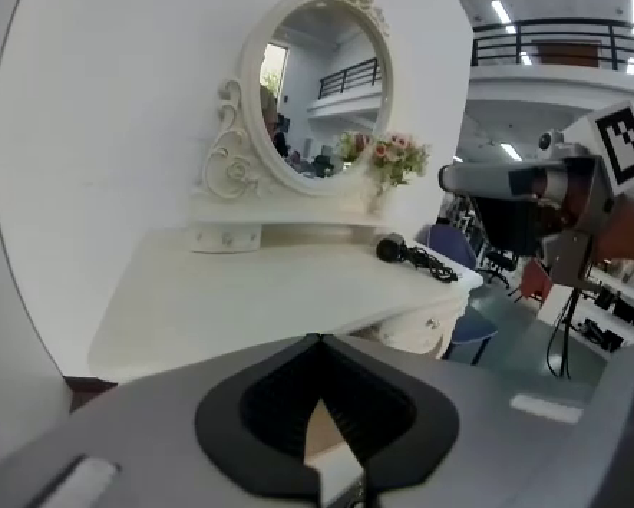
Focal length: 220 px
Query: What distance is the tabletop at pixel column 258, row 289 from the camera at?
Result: 40.6 cm
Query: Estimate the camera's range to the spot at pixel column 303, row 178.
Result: 62.0 cm
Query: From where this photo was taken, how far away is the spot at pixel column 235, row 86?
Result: 42.2 cm
